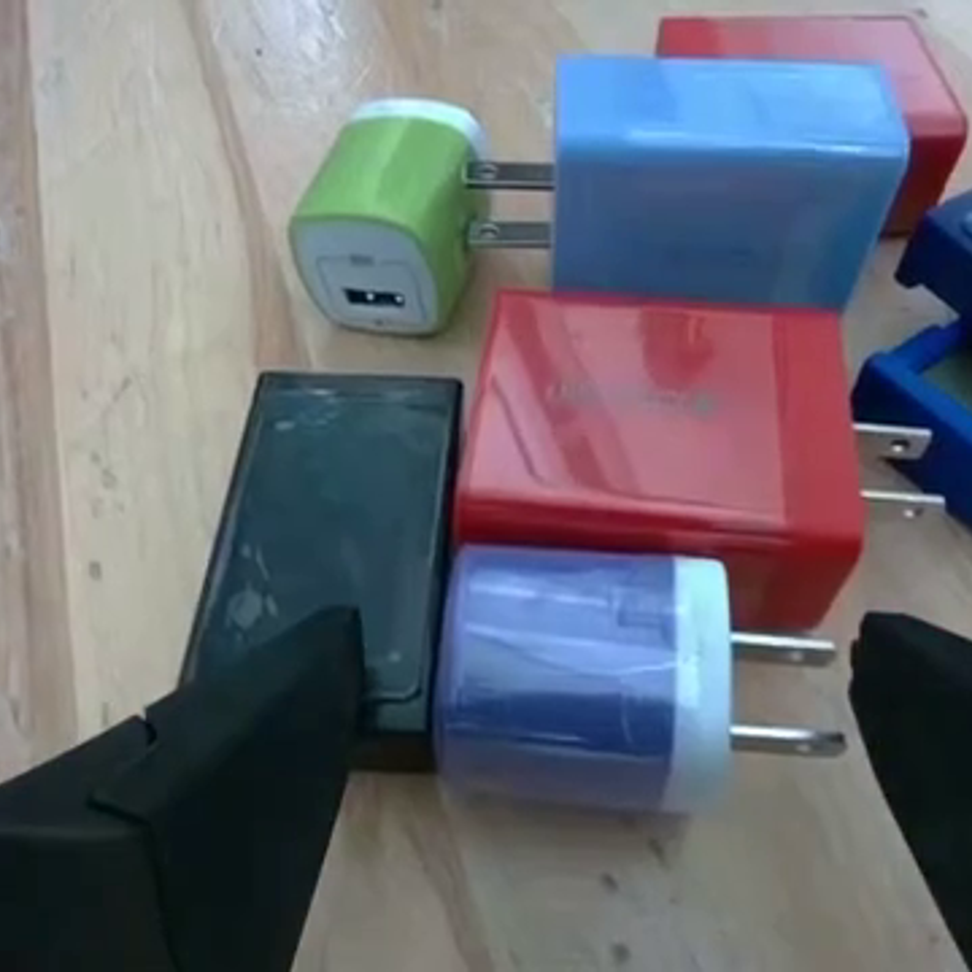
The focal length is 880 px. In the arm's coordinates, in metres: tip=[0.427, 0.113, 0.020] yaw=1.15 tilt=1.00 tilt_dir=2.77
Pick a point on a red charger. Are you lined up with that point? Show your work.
Red charger: pixel (660, 436)
Going straight down, the gripper lands at: (601, 639)
Gap right in the image ≈ 0.010 m
Gap up in the image ≈ 0.031 m
Image right, in the arm's axes = (cos(yaw), sin(yaw)) = (cos(1.15), sin(1.15)) = (0.408, 0.913)
Image up, in the arm's axes = (-sin(yaw), cos(yaw)) = (-0.913, 0.408)
Move = gap right × image right + gap up × image up = 0.010 × (0.408, 0.913) + 0.031 × (-0.913, 0.408) = (-0.024, 0.022) m
Goal = tip + move = (0.427, 0.113) + (-0.024, 0.022) = (0.403, 0.135) m
Distance to move = √((-0.024)² + 0.022²) = 0.033 m
Lined up (within 0.02 m)? 0.033 ≥ 0.02, so no
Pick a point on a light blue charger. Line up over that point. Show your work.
Light blue charger: pixel (733, 160)
Going straight down, the gripper lands at: (601, 639)
Gap right in the image ≈ 0.024 m
Gap up in the image ≈ 0.073 m
Image right, in the arm's axes = (cos(yaw), sin(yaw)) = (cos(1.15), sin(1.15)) = (0.408, 0.913)
Image up, in the arm's axes = (-sin(yaw), cos(yaw)) = (-0.913, 0.408)
Move = gap right × image right + gap up × image up = 0.024 × (0.408, 0.913) + 0.073 × (-0.913, 0.408) = (-0.057, 0.052) m
Goal = tip + move = (0.427, 0.113) + (-0.057, 0.052) = (0.370, 0.165) m
Distance to move = √((-0.057)² + 0.052²) = 0.077 m
Already lined up (within 0.02 m)? 0.077 ≥ 0.02, so no
